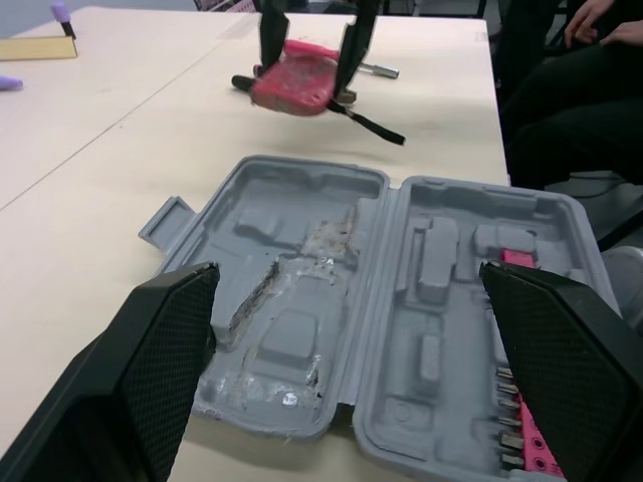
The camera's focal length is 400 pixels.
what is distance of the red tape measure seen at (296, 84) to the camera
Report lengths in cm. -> about 29.7 cm
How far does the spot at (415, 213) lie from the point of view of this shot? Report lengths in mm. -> about 276 mm
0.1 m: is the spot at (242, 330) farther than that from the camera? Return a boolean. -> true
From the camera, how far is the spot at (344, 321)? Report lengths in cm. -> about 21.7 cm
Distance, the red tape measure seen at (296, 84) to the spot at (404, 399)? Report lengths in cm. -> about 23.0 cm
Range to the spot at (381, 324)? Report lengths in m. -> about 0.204 m
